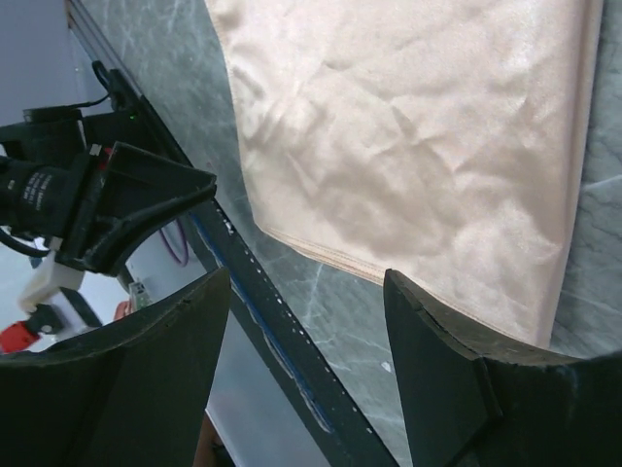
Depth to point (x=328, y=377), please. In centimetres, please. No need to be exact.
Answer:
36
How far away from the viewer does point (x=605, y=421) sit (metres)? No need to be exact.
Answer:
0.04
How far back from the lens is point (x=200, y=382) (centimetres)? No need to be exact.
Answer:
12
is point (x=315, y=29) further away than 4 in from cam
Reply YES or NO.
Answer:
YES
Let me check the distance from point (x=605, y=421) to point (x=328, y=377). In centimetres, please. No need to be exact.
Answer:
34
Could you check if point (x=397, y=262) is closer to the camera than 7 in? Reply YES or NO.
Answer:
NO
